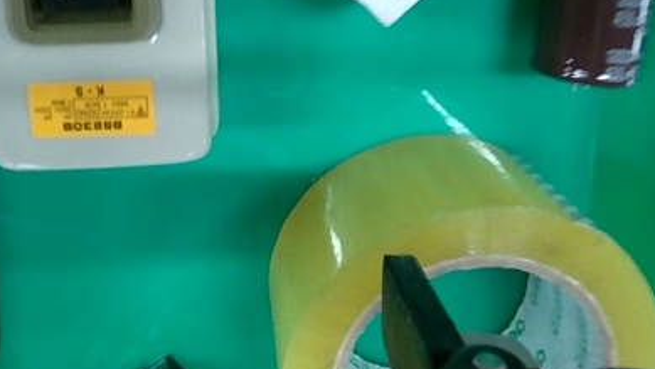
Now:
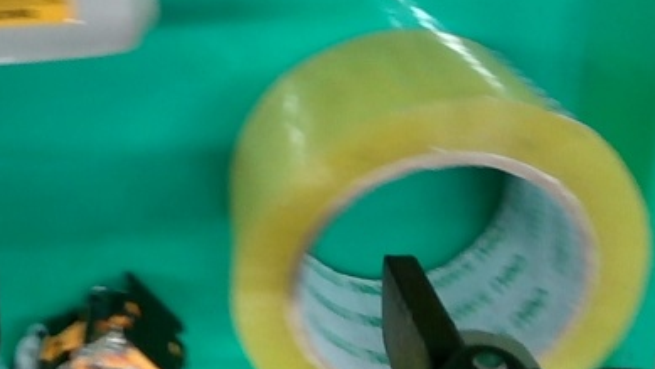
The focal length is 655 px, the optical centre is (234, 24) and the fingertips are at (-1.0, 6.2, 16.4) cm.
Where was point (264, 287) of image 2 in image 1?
out of view
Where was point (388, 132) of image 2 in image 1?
[422, 233]
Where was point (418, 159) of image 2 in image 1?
[451, 259]
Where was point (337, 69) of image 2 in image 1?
[375, 171]
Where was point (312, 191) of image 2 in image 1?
[351, 286]
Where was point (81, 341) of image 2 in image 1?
out of view
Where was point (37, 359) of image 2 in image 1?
out of view
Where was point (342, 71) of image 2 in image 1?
[379, 173]
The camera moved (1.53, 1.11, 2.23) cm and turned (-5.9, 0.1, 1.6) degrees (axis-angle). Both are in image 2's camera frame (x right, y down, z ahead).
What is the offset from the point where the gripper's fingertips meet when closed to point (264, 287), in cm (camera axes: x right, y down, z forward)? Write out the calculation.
Match in image 1: out of view, so can't triangulate
Depth ≈ 16.8 cm
Right of the camera = (x − centre x) × depth ÷ focal length = (264 − 234) × 16.8 ÷ 655 = 0.8 cm
Down from the camera = (y − centre y) × depth ÷ focal length = (287 − 24) × 16.8 ÷ 655 = 6.7 cm
Offset = (right, down, depth) − fingertips = (0.8, 6.7, 16.8) − (-1.0, 6.2, 16.4) = (1.8, 0.5, 0.4) cm
Between the fingers? yes
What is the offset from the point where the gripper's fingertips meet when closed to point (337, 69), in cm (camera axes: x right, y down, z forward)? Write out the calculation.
Match in image 1: (375, 171)
Lens distortion: small
With the camera's turn undone = (375, 171) rotated by (5.9, -0.1, -1.6) degrees = (374, 98)
Disparity in x = 374 − 337 = 37 px
Pixels from centre = 374 − 234 = 140 px
Depth = (focal length × move right − pixels from centre × move ahead) ÷ disparity = (655 × 1.53 − 140 × 2.23) ÷ 37 = (1002.15 − 312.2) ÷ 37 = 689.95 ÷ 37 = 18.6 cm
Right of the camera = (x − centre x) × depth ÷ focal length = (337 − 234) × 18.6 ÷ 655 = 2.9 cm
Down from the camera = (y − centre y) × depth ÷ focal length = (69 − 24) × 18.6 ÷ 655 = 1.3 cm
Offset = (right, down, depth) − fingertips = (2.9, 1.3, 18.6) − (-1.0, 6.2, 16.4) = (3.9, -4.9, 2.2) cm
Between the fingers? no
